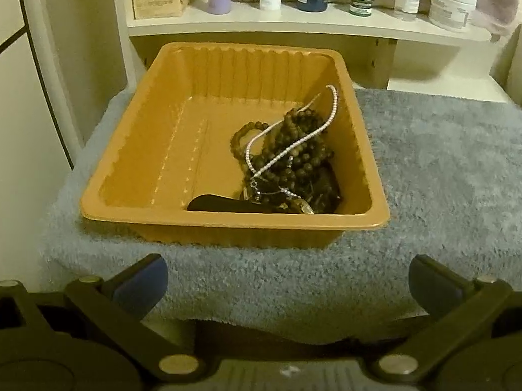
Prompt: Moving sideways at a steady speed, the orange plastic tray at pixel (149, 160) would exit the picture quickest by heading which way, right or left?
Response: left

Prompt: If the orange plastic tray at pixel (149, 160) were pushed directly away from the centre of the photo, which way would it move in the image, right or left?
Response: left

